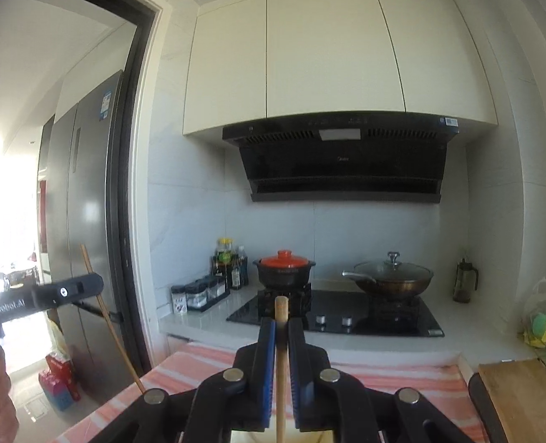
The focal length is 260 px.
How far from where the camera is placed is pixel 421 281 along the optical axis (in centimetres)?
74.2

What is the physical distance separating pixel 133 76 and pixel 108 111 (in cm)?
19.8

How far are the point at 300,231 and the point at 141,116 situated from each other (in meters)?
0.882

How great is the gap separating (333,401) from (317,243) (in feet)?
3.879

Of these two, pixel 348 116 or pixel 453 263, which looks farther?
pixel 453 263

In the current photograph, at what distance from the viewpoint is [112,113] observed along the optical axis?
832 mm

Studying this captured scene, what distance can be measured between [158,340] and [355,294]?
860 mm

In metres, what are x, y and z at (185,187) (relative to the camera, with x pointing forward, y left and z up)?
(1.050, 0.373, 0.153)

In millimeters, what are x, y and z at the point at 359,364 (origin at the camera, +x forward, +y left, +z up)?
(605, -243, -395)

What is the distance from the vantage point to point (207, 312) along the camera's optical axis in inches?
36.13

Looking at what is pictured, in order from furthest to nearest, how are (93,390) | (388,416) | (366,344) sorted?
1. (93,390)
2. (366,344)
3. (388,416)

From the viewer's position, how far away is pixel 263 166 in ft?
3.690

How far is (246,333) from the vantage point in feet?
2.461

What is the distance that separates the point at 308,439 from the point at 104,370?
1240 mm

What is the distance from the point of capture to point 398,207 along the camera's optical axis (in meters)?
1.099

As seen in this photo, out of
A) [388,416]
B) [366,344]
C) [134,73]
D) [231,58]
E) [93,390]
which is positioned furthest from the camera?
[93,390]

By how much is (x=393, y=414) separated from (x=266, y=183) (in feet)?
3.802

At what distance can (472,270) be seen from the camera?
83.8cm

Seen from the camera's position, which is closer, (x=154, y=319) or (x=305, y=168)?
(x=154, y=319)

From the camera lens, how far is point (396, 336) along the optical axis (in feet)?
2.174

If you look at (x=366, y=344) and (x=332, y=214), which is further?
(x=332, y=214)

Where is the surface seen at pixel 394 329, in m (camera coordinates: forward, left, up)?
(0.711, -0.398, -0.339)

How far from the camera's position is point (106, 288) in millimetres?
867
